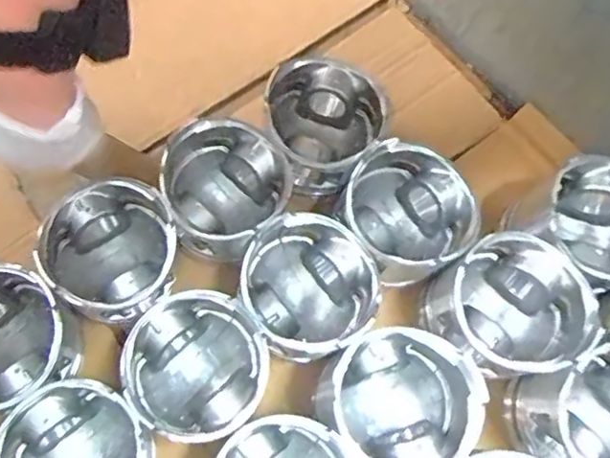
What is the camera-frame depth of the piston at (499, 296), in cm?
40.8
